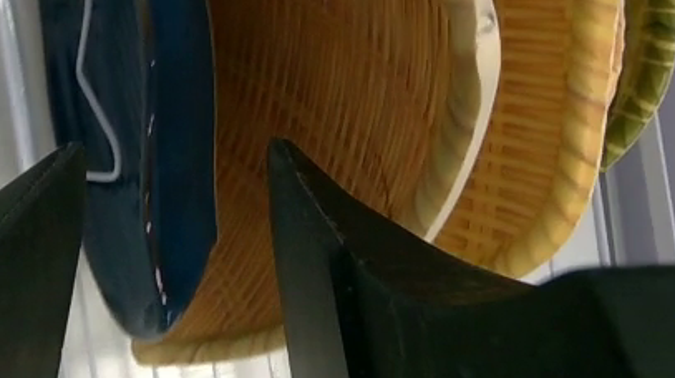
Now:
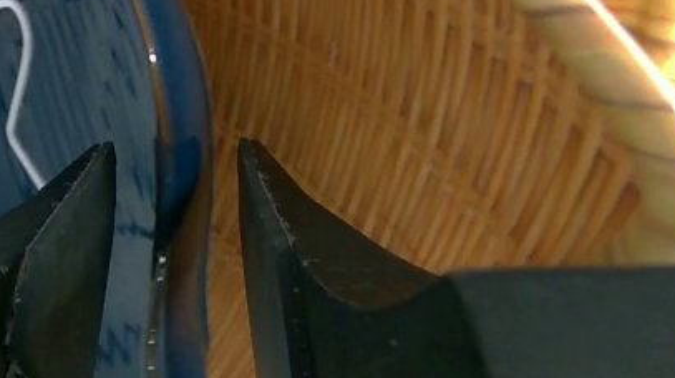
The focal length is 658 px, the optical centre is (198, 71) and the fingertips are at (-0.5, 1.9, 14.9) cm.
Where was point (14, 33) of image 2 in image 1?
out of view
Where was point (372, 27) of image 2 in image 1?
out of view
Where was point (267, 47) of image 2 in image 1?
[284, 1]
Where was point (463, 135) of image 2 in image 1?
[400, 45]
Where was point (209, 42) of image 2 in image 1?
[244, 3]
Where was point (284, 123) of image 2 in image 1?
[298, 65]
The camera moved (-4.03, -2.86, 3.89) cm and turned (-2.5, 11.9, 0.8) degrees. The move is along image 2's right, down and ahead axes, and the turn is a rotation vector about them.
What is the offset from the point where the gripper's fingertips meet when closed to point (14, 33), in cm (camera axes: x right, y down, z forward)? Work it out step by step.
In image 1: out of view, so can't triangulate
Estimated depth ≈ 19.5 cm
Right of the camera = (x − centre x) × depth / focal length = (14 − 198) × 19.5 / 658 = -5.5 cm
Down from the camera = (y − centre y) × depth / focal length = (33 − 71) × 19.5 / 658 = -1.1 cm
Offset = (right, down, depth) − fingertips = (-5.5, -1.1, 19.5) − (-0.5, 1.9, 14.9) = (-5.0, -3.0, 4.6) cm
If I closed now, would that point be between the fingertips? no
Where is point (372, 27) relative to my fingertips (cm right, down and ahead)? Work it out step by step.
In image 1: out of view, so can't triangulate
Estimated depth ≈ 15.9 cm
Right of the camera = (x − centre x) × depth / focal length = (372 − 198) × 15.9 / 658 = 4.2 cm
Down from the camera = (y − centre y) × depth / focal length = (27 − 71) × 15.9 / 658 = -1.1 cm
Offset = (right, down, depth) − fingertips = (4.2, -1.1, 15.9) − (-0.5, 1.9, 14.9) = (4.7, -3.0, 1.0) cm
If I closed now, would that point be between the fingertips? no
